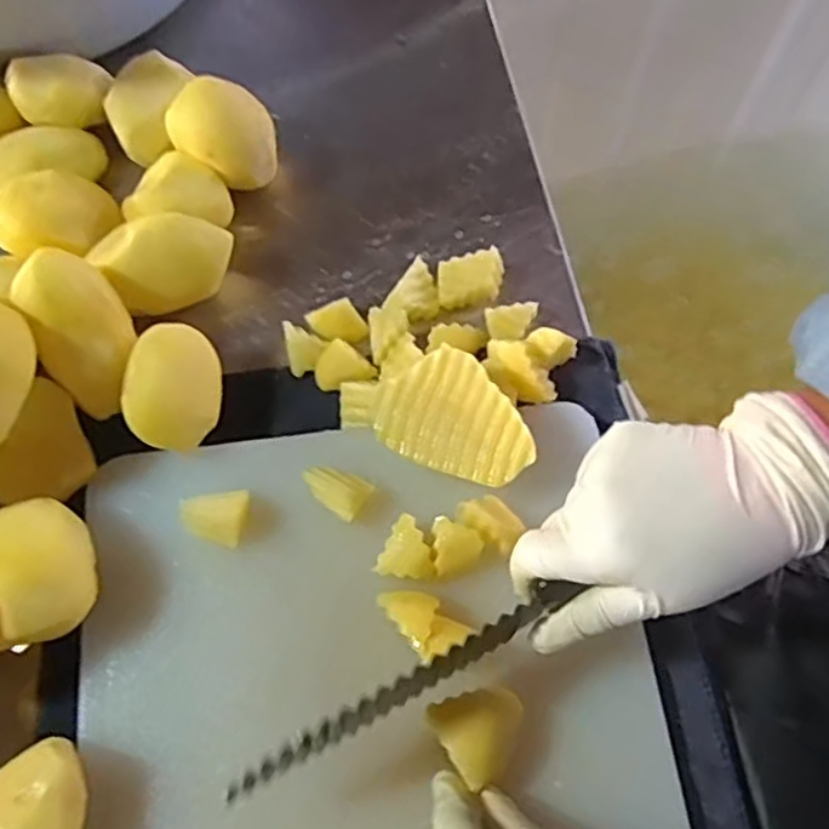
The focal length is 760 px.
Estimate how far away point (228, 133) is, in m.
0.44
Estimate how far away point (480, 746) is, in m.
0.33
